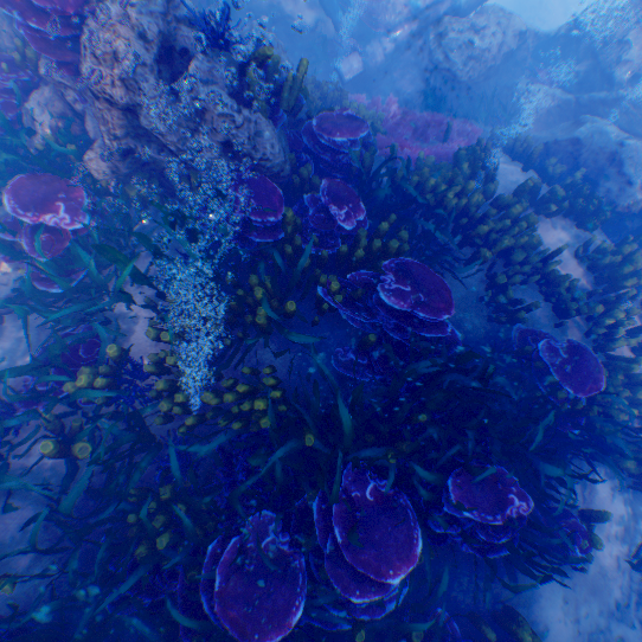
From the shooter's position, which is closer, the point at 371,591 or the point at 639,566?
the point at 371,591

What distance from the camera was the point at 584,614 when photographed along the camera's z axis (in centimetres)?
539

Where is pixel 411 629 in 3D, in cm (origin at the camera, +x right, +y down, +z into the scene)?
(105, 356, 430)

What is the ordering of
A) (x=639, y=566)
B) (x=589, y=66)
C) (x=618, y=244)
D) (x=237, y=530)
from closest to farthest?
(x=237, y=530), (x=639, y=566), (x=618, y=244), (x=589, y=66)

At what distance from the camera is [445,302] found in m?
4.72

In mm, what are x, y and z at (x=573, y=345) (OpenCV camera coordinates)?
(3775, 365, 5474)

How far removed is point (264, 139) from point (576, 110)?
10965 millimetres

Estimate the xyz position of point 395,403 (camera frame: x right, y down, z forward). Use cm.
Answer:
(102, 113, 512)

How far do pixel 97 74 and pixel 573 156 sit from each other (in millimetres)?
10033

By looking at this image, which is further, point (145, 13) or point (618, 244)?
point (618, 244)

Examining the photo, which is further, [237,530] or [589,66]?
[589,66]

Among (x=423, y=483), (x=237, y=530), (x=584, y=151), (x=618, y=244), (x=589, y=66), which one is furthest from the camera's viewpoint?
(x=589, y=66)

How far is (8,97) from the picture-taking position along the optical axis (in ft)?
20.4

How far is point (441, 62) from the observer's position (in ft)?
35.8

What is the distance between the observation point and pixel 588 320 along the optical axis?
6.99 metres

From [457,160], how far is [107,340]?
675 cm

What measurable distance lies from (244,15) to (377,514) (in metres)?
14.3

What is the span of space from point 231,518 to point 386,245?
13.2 ft

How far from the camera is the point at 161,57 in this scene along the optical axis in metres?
4.77

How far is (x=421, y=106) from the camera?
12269mm

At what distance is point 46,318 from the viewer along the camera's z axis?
5.10 metres

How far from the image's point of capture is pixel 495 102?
12.3 m

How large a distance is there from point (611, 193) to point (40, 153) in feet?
37.5
